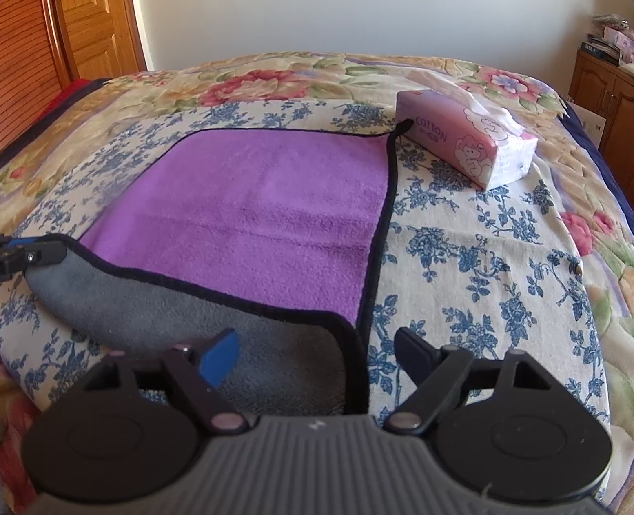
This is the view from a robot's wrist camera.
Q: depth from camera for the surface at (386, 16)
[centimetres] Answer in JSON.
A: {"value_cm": 105.9}
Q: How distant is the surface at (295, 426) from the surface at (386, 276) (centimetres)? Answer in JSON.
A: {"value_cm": 15.1}
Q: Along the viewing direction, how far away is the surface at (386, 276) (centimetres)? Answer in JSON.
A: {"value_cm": 19.5}
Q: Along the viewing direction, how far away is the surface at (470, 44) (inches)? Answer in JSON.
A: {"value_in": 40.9}
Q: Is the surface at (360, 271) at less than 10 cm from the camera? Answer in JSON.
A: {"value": false}
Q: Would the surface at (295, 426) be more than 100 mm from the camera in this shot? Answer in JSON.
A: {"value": false}
